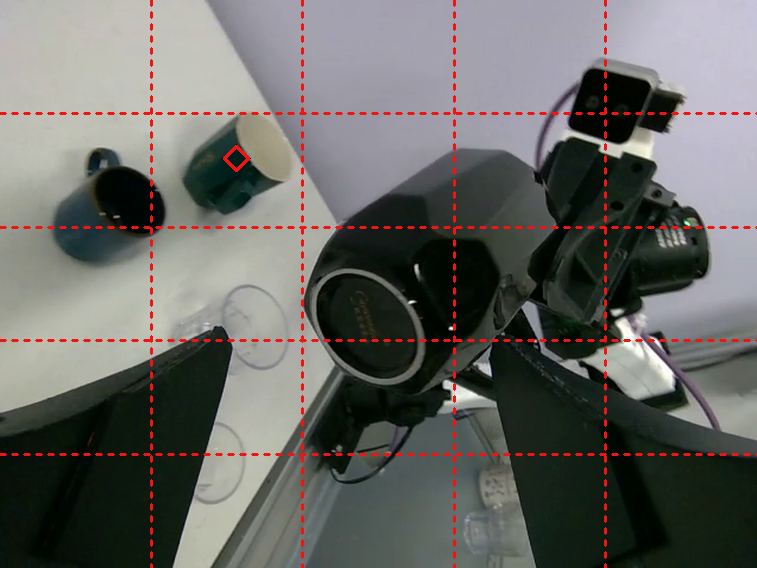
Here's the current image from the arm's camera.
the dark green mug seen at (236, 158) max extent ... 12.7 centimetres.
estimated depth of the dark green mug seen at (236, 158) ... 47.9 centimetres.
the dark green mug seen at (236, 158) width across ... 7.7 centimetres.
